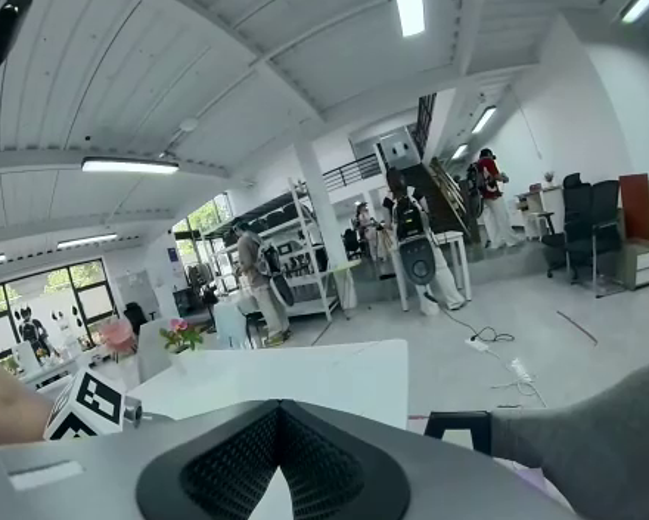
Say the depth of point (247, 142). [meters] Number only.
3.24
Quick sanity check: point (320, 358) more than 0.2 m out from the camera? Reply YES or NO.
YES
What's farther from the viewpoint: point (155, 240) or point (466, 322)?
point (155, 240)
Which sits further from the lens, point (170, 250) or point (441, 259)?
point (170, 250)
So how far is point (466, 322) from point (192, 373) in meters? Number only.
2.28
How much distance separates the camera from point (192, 373) in meters? Number only.
0.51
